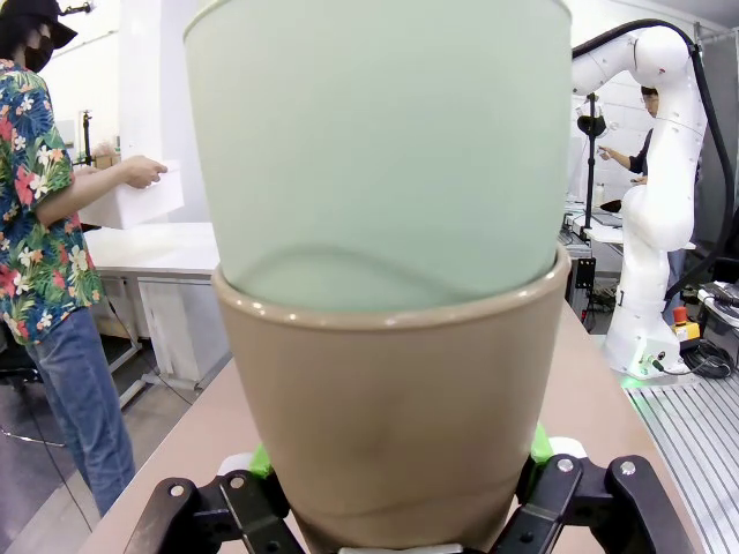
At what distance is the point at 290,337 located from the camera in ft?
0.237

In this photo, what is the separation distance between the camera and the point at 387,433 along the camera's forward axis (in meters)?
0.075

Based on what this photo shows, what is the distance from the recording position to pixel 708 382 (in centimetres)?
72.7

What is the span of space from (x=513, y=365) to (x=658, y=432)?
2.551 ft

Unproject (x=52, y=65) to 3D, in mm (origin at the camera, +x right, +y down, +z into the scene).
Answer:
(-2607, -1805, 2328)

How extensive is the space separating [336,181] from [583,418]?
535 millimetres

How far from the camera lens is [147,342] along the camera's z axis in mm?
2448

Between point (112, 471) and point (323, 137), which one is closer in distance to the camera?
point (323, 137)

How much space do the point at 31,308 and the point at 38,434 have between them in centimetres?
156.8

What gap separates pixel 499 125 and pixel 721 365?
3.664 feet

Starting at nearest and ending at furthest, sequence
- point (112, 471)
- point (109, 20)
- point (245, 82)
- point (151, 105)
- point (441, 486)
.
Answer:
point (245, 82) < point (441, 486) < point (112, 471) < point (151, 105) < point (109, 20)

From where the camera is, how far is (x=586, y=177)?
2.745 meters

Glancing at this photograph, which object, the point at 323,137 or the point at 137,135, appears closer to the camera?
the point at 323,137

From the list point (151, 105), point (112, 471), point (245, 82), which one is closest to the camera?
point (245, 82)

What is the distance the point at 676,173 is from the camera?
24.60 inches

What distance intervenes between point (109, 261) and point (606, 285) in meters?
4.034

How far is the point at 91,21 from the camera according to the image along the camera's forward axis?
2136mm

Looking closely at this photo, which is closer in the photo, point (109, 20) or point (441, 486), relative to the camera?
point (441, 486)

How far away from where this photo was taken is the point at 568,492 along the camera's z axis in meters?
0.083

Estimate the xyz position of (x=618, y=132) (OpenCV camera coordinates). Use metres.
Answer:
(2.240, -1.404, 3.167)

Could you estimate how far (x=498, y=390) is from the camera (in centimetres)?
7.6

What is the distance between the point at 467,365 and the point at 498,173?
0.033 metres

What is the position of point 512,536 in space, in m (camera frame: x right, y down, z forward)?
(0.030, 0.053, 0.074)
